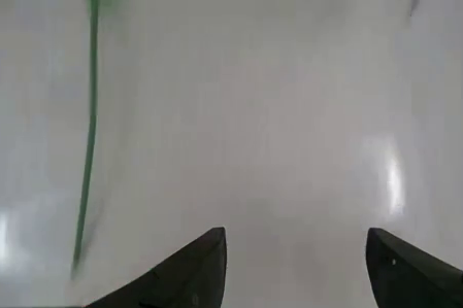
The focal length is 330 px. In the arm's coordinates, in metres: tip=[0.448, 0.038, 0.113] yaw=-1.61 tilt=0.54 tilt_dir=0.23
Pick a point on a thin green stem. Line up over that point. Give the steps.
Thin green stem: pixel (91, 134)
Going straight down, the gripper lands at: (309, 240)
Error right in the picture ≈ -0.161 m
Error up in the picture ≈ 0.079 m
Picture right, in the arm's axes = (cos(yaw), sin(yaw)) = (cos(-1.61), sin(-1.61)) = (-0.039, -0.999)
Picture up, in the arm's axes = (-sin(yaw), cos(yaw)) = (0.999, -0.039)
Move = error right · picture right + error up · picture up = -0.161 · (-0.039, -0.999) + 0.079 · (0.999, -0.039) = (0.085, 0.158) m
New position = tip + move = (0.448, 0.038) + (0.085, 0.158) = (0.533, 0.196) m
Distance to move = √(0.085² + 0.158²) = 0.179 m
Lined up to begin with (within 0.02 m)? 0.179 ≥ 0.02, so no
